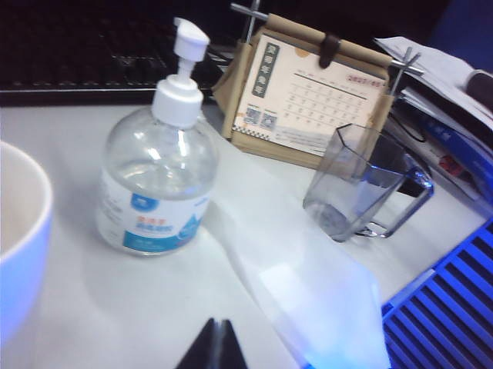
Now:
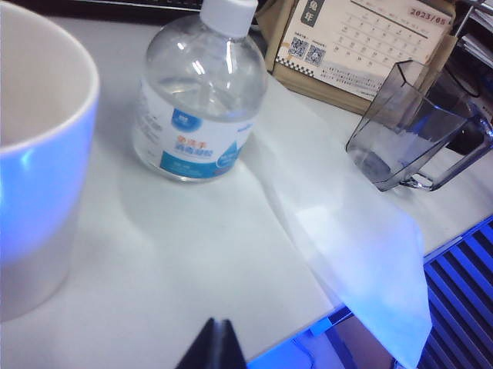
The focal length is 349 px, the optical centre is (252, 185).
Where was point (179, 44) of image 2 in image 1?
[135, 134]
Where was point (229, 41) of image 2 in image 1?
[179, 130]
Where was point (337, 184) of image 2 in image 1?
[297, 241]
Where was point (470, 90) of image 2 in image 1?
[416, 135]
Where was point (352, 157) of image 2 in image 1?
[309, 213]
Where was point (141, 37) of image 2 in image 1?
[105, 118]
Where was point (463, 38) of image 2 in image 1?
[402, 92]
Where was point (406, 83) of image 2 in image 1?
[345, 147]
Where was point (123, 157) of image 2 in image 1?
[87, 237]
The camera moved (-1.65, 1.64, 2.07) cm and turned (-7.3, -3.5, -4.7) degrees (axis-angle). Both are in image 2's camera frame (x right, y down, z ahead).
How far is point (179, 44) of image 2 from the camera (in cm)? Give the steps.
Same point in image 1: (135, 134)
Lens distortion: small
With the camera's turn undone = (135, 134) rotated by (7.3, 3.5, 4.7) degrees = (162, 80)
Shift in y = 80 - 44 = 36 px
Pixels from centre = 80 - 185 = -105 px
Depth = (focal length * move down - pixels from centre * move ahead) / shift = (349 * 1.64 - (-105) * 2.07) / 36 = (572.36 - (-217.35)) / 36 = 789.71 / 36 = 21.9 cm
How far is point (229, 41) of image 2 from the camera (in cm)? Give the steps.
Same point in image 1: (179, 130)
Lens distortion: small
With the camera's turn undone = (179, 130) rotated by (7.3, 3.5, 4.7) degrees = (206, 79)
Shift in y = 79 - 41 = 38 px
Pixels from centre = 79 - 185 = -106 px
Depth = (focal length * move down - pixels from centre * move ahead) / shift = (349 * 1.64 - (-106) * 2.07) / 38 = (572.36 - (-219.42)) / 38 = 791.78 / 38 = 20.8 cm
